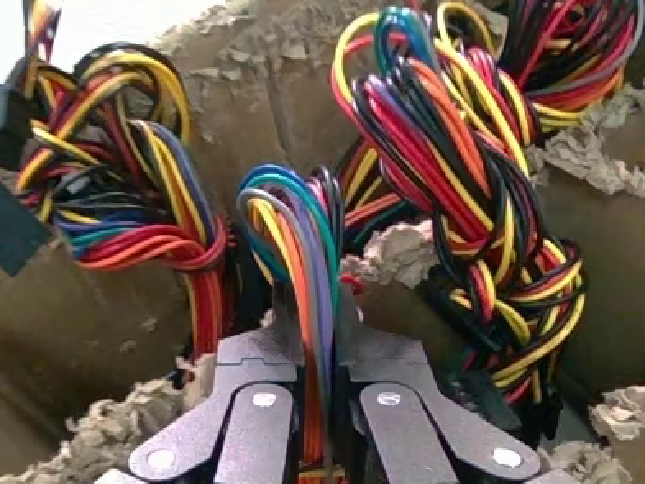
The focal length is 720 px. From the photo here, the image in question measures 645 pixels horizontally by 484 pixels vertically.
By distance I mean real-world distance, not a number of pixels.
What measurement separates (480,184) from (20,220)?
11.9 centimetres

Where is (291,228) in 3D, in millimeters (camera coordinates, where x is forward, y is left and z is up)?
(136, 6, 2)

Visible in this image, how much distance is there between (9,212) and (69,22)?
588 mm

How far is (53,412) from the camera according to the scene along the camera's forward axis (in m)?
0.27

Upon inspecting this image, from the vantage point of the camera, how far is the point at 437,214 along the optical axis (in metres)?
0.17

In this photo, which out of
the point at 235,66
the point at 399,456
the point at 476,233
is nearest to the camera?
the point at 399,456

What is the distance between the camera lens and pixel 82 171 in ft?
0.64

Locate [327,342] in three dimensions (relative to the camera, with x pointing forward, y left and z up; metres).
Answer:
(0.132, -0.001, -0.019)

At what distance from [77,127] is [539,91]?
0.13m

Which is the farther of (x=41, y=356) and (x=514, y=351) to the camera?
(x=41, y=356)

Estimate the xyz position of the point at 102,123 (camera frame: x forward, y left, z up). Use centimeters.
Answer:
(19.9, 6.2, 3.3)

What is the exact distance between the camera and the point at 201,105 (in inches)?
9.38

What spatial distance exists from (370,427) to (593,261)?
0.376 ft

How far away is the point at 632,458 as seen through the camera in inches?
6.12

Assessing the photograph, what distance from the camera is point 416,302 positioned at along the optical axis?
18.7cm

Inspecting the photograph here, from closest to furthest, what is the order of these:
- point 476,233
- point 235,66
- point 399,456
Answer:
point 399,456 → point 476,233 → point 235,66

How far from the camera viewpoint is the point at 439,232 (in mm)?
174

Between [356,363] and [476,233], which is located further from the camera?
[476,233]

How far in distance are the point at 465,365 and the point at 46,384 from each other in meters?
0.16

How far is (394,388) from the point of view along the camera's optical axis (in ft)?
0.38

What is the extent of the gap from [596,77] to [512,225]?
0.171 ft

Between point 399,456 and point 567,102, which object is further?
point 567,102

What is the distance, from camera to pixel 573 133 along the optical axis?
0.20 m
